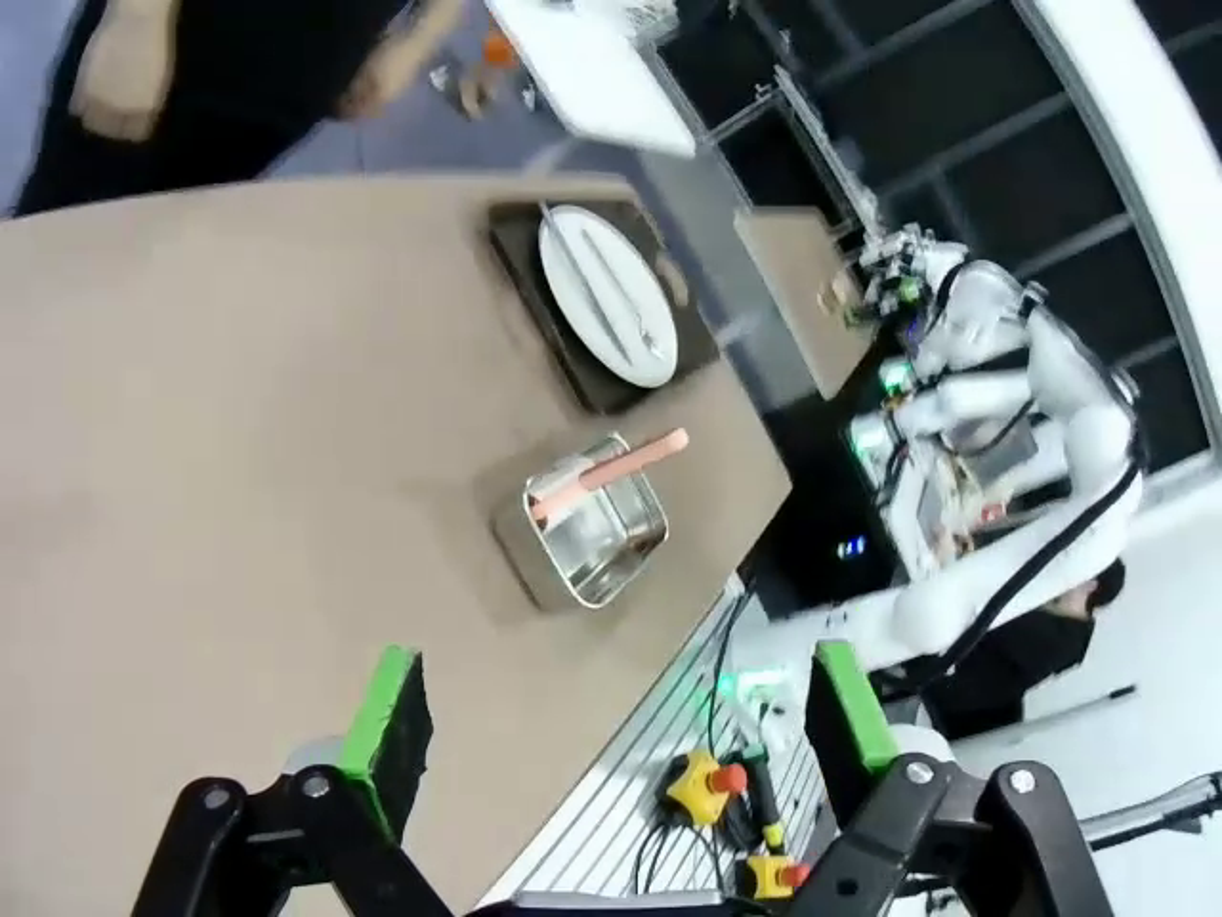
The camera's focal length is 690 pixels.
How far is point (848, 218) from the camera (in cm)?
398.5
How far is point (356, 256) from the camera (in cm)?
58.2
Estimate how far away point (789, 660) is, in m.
1.02
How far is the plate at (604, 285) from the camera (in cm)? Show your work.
Physical size ≈ 26.5 cm
Edges: (550, 210), (668, 379)
Size in the image = sqrt((668 - 550)^2 + (379 - 210)^2) = 206 px
Distance from the camera = focal length * physical size / size in the image = 690 * 26.5 / 206 = 88.8 cm
